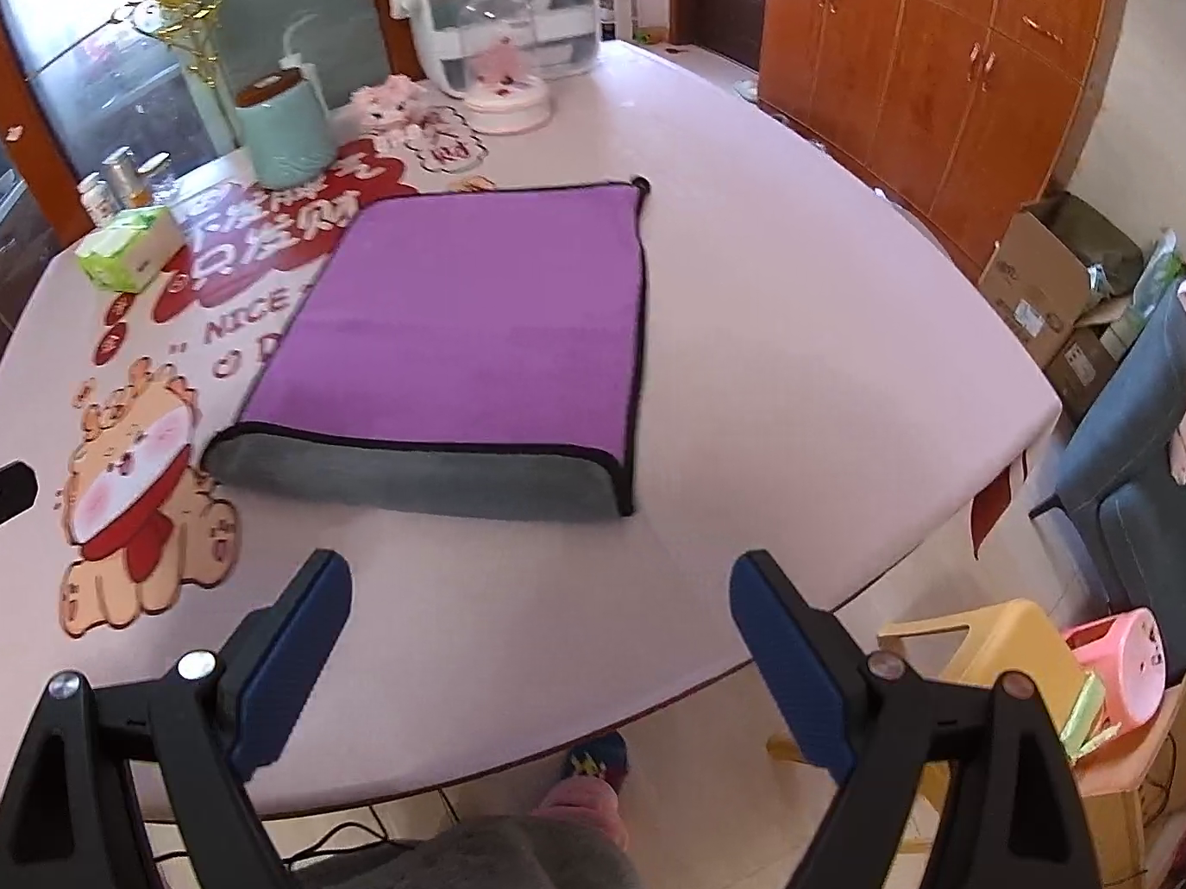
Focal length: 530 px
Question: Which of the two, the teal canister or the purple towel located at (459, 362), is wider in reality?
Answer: the purple towel

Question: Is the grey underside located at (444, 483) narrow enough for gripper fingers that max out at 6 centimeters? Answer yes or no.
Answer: yes

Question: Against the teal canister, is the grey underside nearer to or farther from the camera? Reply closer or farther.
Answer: closer

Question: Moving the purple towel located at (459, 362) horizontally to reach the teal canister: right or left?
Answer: left

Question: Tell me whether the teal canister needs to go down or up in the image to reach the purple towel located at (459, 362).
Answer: down

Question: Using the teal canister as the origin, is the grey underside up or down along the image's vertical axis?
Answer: down

